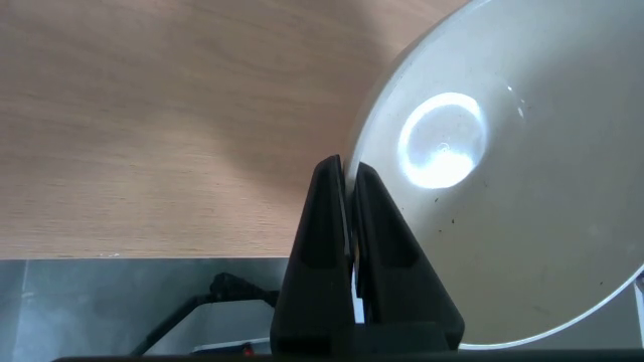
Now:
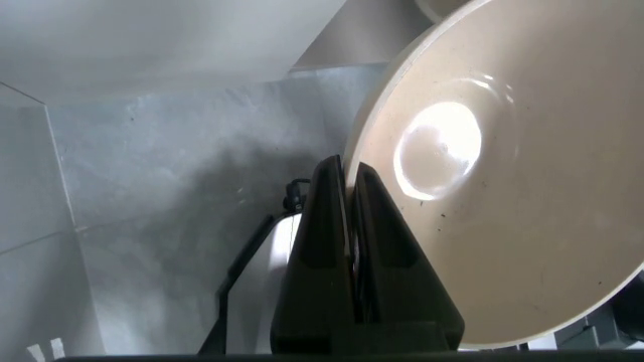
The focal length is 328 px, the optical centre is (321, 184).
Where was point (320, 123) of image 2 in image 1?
hidden
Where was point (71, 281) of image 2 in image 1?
[1, 345]
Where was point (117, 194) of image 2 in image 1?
[70, 270]
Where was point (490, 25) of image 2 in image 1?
moved
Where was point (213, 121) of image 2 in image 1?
hidden
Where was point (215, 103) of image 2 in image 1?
hidden
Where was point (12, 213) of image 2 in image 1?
out of view
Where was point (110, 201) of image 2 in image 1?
[62, 275]
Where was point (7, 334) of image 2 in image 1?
out of view
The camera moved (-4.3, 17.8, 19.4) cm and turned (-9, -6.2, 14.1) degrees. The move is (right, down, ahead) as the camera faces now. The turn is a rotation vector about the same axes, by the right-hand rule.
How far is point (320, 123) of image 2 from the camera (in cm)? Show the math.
Same point in image 1: hidden, so can't triangulate
Depth ≈ 79.4 cm
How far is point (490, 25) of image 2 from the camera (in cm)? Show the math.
Same point in image 1: it moved, so can't triangulate
Depth ≈ 12.3 cm
